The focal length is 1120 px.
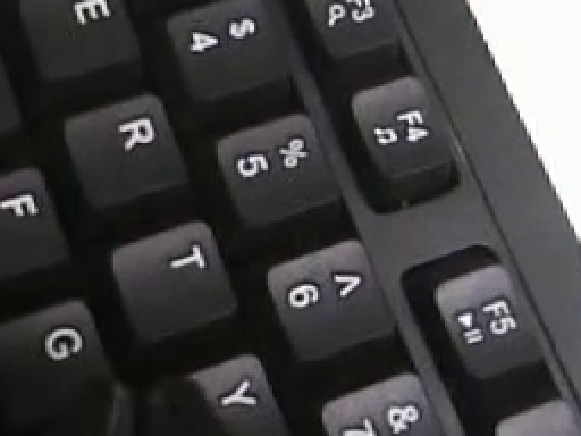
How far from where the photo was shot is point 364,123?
0.521 ft

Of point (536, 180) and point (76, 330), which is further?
point (536, 180)

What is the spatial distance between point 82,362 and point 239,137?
3.8cm

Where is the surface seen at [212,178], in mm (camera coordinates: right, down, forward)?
(-11, -5, 153)

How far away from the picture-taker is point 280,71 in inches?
6.25

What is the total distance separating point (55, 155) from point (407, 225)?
0.163 ft

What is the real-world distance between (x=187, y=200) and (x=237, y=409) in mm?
29

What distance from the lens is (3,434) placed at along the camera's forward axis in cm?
13.7

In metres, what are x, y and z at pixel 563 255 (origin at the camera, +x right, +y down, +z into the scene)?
(0.037, 0.005, 0.164)

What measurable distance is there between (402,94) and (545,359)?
0.041 metres

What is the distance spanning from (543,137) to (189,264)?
0.244 ft

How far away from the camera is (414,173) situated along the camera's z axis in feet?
0.521

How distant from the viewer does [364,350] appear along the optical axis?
0.498 feet

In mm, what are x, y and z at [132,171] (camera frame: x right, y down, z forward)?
(-21, -6, 149)

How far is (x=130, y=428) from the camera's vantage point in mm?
102

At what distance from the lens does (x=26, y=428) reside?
138 mm

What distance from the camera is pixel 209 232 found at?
15.0 cm

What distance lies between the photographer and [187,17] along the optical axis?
157mm
